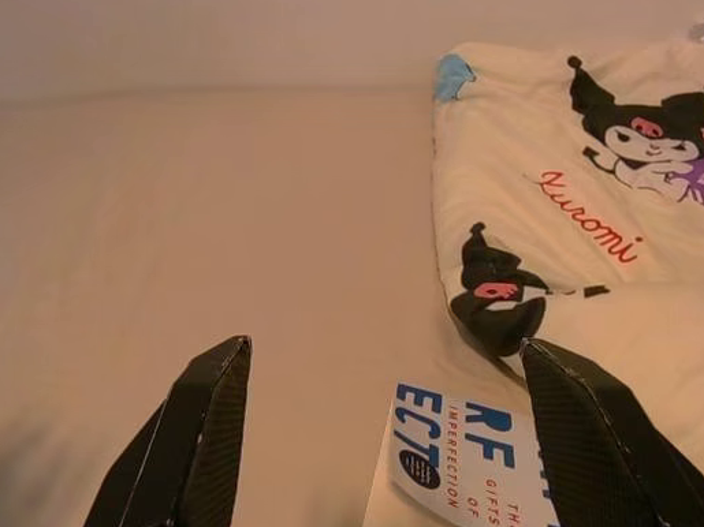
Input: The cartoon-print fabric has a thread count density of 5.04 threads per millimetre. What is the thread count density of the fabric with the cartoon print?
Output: It is 5.04 threads per millimetre.
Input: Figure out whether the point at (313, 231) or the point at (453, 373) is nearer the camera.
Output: The point at (453, 373)
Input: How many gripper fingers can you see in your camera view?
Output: Two fingers
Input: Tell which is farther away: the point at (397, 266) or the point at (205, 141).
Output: The point at (205, 141)
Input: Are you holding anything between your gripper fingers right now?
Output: No, there is nothing held between my gripper fingers.
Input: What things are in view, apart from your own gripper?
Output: A book, a white fabric item with cartoon characters, and a plain pale surface
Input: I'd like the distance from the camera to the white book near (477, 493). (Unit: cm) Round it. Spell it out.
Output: Thirty-eight centimetres
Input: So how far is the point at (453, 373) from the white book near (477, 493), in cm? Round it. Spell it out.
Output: Twelve centimetres
